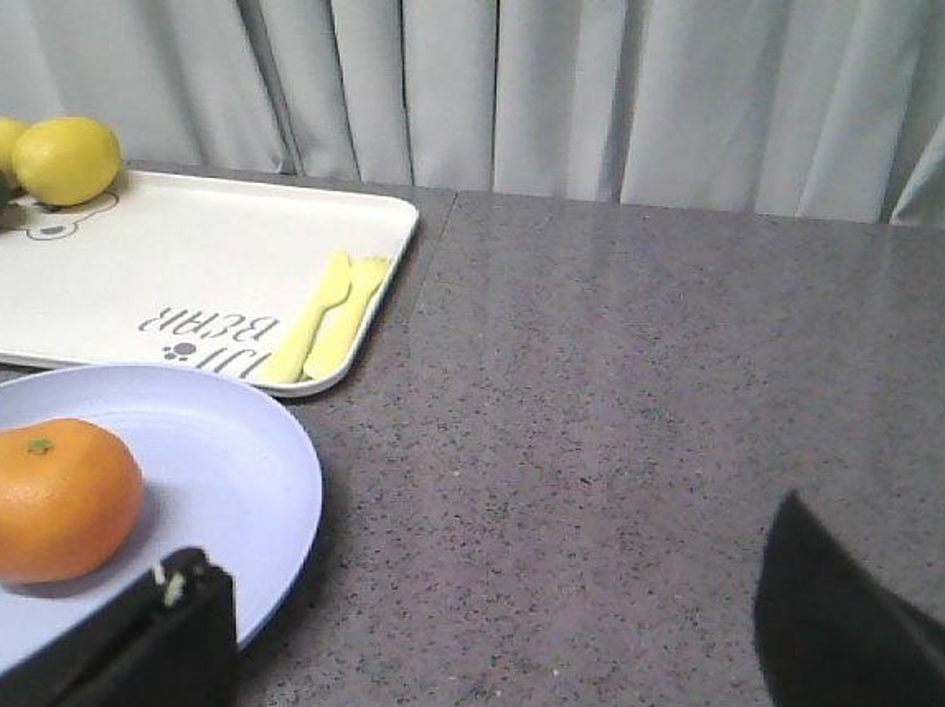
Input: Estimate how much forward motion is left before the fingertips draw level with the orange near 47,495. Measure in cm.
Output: 19.0 cm
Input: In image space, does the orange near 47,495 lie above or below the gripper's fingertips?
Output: above
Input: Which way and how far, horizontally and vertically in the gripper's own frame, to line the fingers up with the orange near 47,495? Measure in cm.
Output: 17.5 cm to the left and 8.8 cm down
